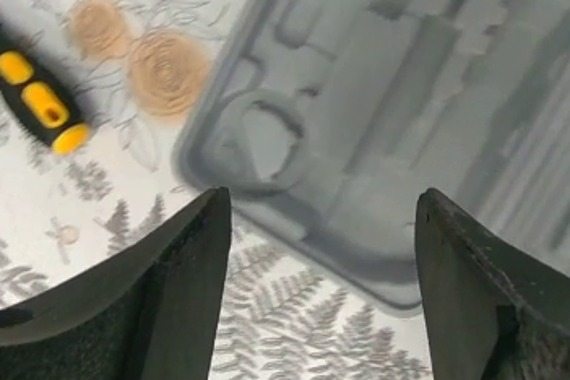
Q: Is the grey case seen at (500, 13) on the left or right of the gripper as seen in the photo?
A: right
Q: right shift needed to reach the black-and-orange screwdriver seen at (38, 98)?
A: no
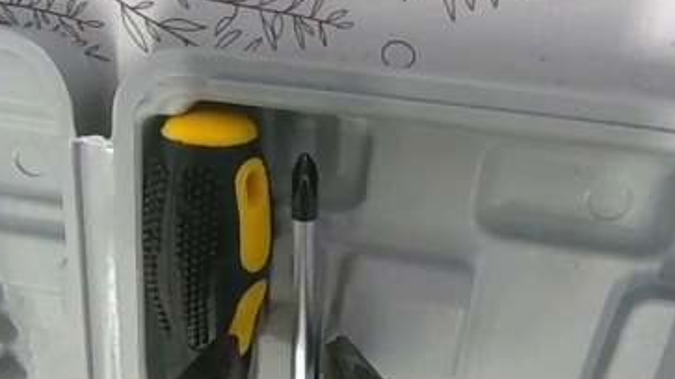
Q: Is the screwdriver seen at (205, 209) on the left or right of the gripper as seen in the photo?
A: left
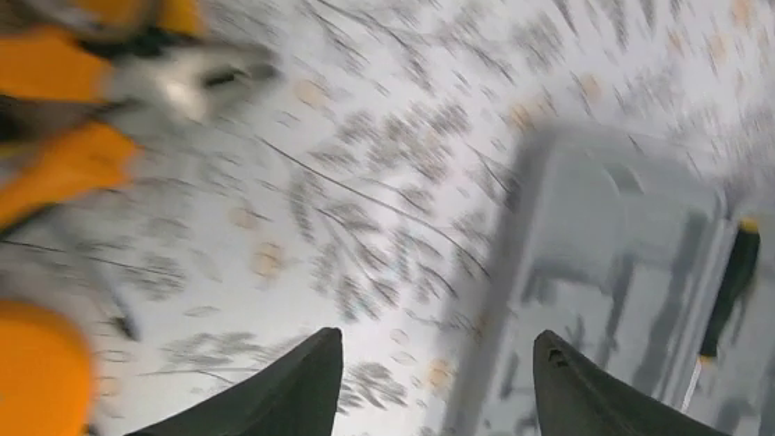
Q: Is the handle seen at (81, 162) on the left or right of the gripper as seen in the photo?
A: left
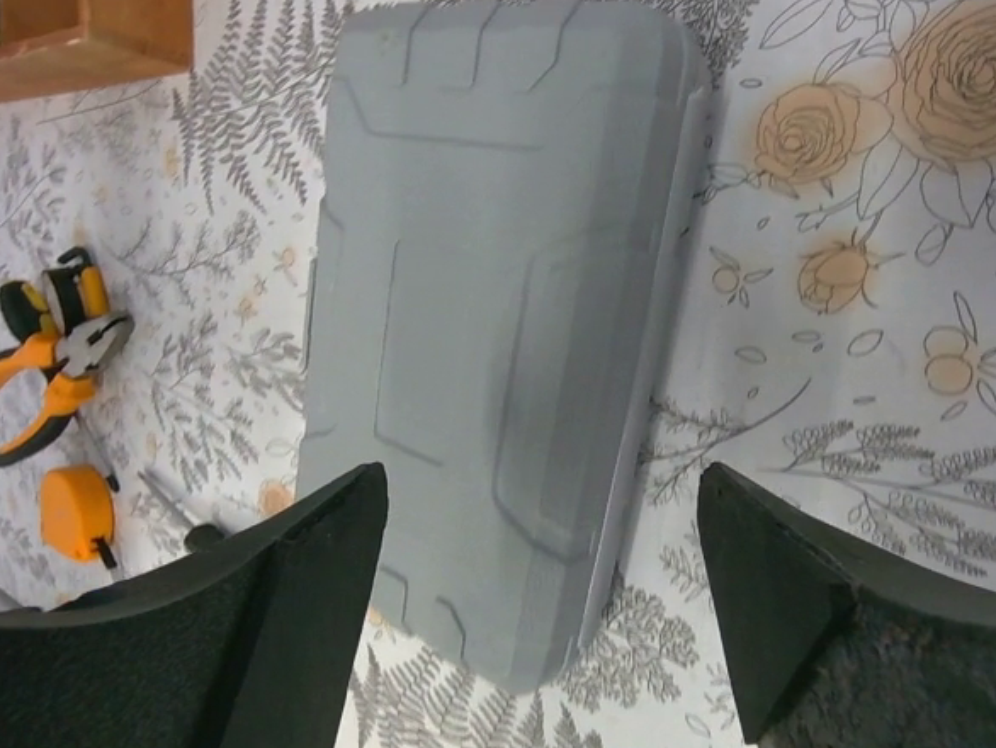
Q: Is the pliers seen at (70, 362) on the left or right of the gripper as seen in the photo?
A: left
